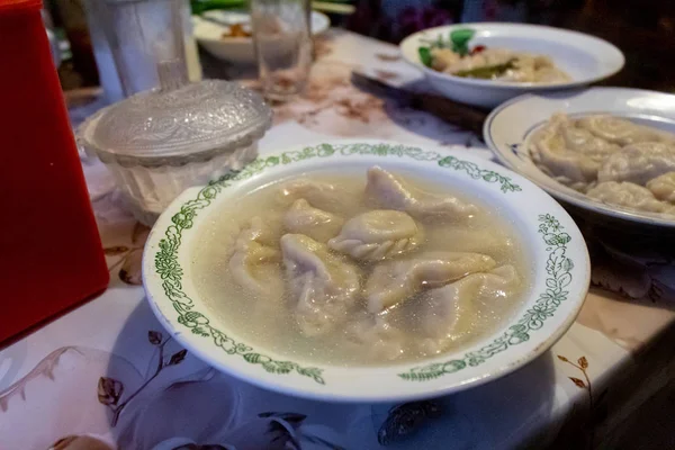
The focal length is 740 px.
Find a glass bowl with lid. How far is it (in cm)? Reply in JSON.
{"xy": [174, 140], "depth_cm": 45.9}
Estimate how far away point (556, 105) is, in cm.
59.5
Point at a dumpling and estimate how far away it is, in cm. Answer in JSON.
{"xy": [420, 276], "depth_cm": 40.6}
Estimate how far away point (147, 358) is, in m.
0.391
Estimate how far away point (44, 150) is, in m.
0.377
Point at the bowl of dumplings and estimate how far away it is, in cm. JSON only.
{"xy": [366, 272], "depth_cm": 41.7}
